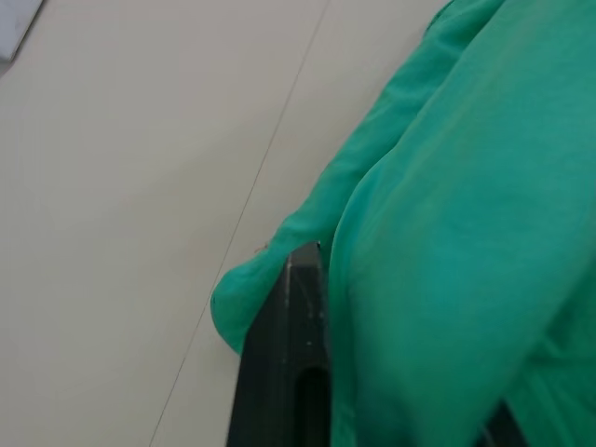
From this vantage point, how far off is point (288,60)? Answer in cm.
24.2 centimetres
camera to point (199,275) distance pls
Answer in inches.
8.4 inches
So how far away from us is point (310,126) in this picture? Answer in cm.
21.5 centimetres
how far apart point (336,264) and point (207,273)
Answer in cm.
13.5 centimetres
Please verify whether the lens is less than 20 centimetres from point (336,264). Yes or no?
yes
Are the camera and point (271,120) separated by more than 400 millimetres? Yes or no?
no
